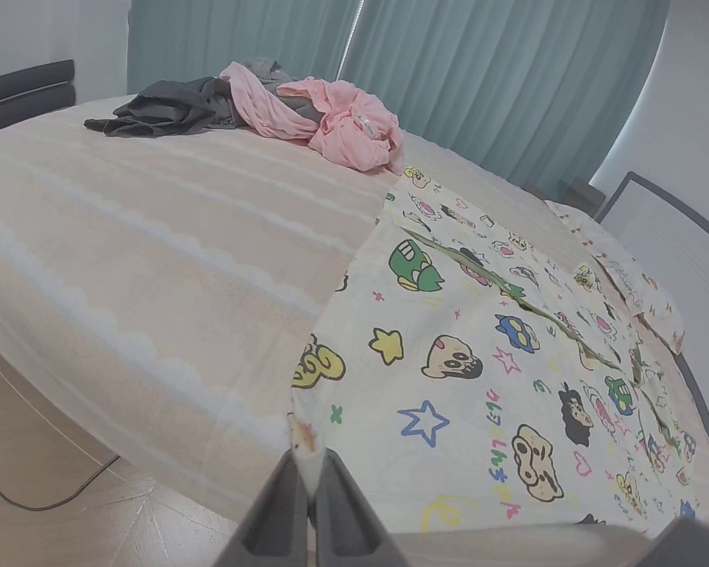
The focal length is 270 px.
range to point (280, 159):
35.6 cm
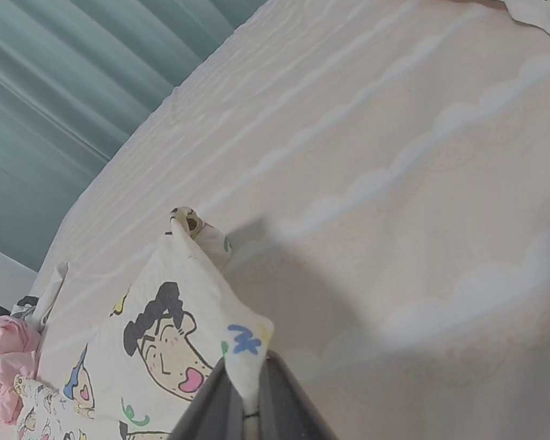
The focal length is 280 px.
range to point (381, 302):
10.7 cm
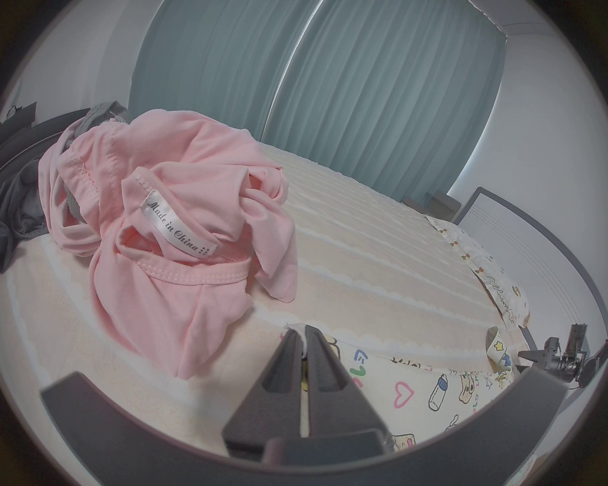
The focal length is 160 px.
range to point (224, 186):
8.4 cm
